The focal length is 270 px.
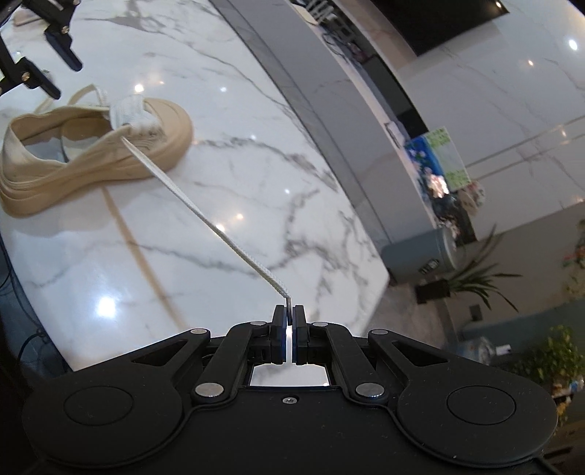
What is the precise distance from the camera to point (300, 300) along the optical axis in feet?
1.290

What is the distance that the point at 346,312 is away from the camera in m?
0.461

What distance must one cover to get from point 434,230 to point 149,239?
1.364m

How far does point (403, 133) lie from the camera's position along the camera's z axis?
1476 millimetres

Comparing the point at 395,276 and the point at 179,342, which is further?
the point at 395,276

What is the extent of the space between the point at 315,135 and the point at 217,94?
1.093 meters

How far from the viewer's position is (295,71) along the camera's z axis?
1.377 metres

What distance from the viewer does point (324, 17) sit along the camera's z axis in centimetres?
126.9

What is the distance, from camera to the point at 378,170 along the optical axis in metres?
1.417

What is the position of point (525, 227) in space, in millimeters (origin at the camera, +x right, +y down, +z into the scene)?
(1445, -113, 1213)

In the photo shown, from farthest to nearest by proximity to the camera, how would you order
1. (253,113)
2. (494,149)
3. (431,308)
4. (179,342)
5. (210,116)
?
(431,308) > (494,149) > (253,113) > (210,116) > (179,342)

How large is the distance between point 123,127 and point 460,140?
64.88 inches

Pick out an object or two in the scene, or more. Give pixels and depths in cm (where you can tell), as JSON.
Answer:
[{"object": "counter", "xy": [329, 110], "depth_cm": 139.7}, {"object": "table", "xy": [256, 164], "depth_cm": 41.7}, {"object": "taut lace", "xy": [205, 216]}, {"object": "shoe", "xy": [91, 146], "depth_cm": 17.4}]

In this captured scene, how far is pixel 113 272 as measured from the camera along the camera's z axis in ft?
0.757

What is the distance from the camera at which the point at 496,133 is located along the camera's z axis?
3.713ft

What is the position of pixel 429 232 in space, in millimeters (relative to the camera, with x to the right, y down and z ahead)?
(729, -69, 1304)

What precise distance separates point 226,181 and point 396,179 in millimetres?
1246

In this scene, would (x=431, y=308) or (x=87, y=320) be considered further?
(x=431, y=308)
